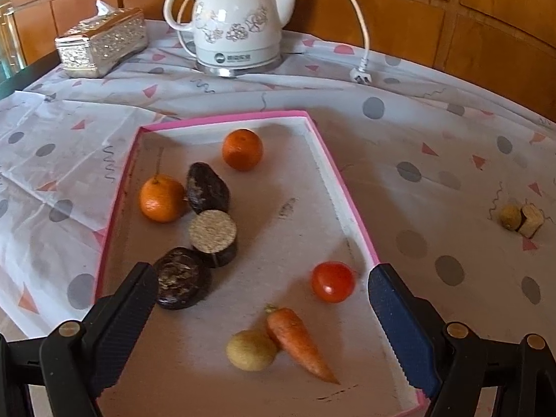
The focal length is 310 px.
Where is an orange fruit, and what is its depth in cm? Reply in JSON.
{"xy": [241, 145], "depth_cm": 28.2}
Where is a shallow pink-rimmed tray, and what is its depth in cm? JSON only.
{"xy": [180, 399], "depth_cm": 14.9}
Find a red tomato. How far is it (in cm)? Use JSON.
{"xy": [332, 278], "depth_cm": 19.0}
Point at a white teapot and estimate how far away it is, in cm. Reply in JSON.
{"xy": [238, 21], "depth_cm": 41.5}
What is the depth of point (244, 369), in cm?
15.5
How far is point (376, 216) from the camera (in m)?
0.262
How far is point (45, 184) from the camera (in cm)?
29.1
